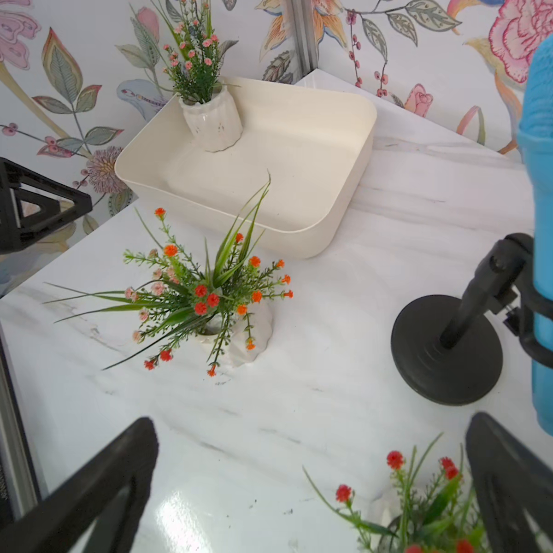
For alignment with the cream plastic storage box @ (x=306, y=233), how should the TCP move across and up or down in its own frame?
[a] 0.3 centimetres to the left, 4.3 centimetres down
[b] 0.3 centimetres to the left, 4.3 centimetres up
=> [a] 0.3 centimetres to the left, 4.3 centimetres down
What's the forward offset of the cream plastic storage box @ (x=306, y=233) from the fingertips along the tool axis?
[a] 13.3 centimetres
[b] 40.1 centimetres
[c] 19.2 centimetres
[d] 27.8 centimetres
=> [d] 27.8 centimetres
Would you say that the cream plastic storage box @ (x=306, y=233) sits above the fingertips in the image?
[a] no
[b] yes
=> [b] yes
